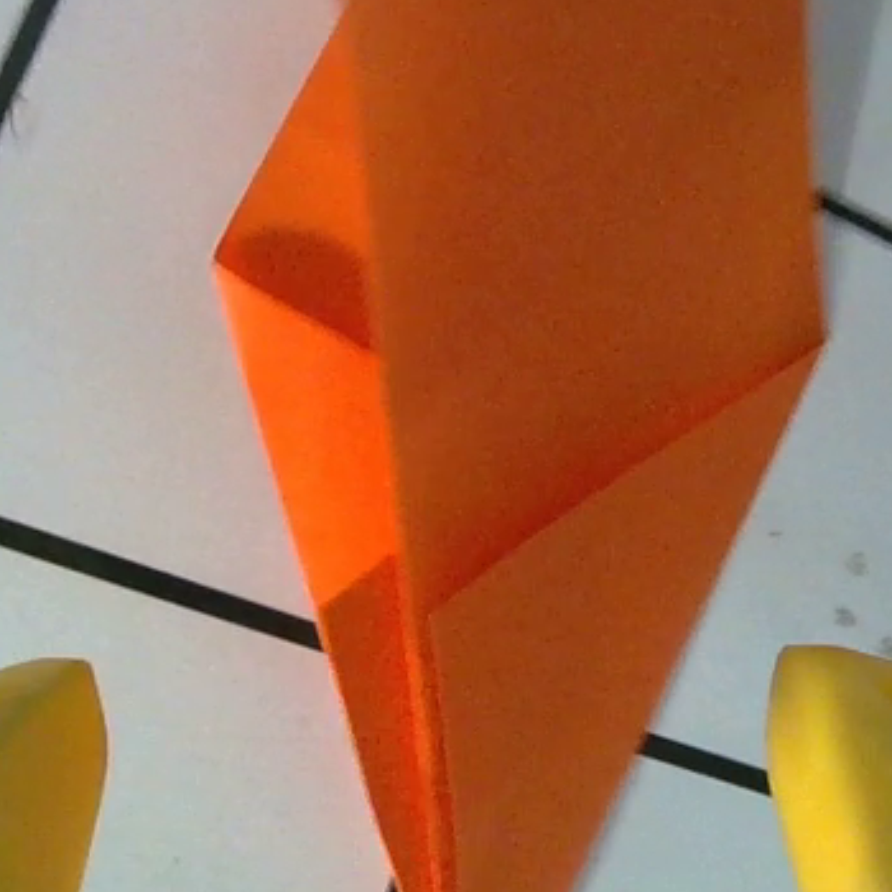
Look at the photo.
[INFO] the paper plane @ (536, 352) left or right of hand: right
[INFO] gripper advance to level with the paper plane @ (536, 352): 6.7 centimeters
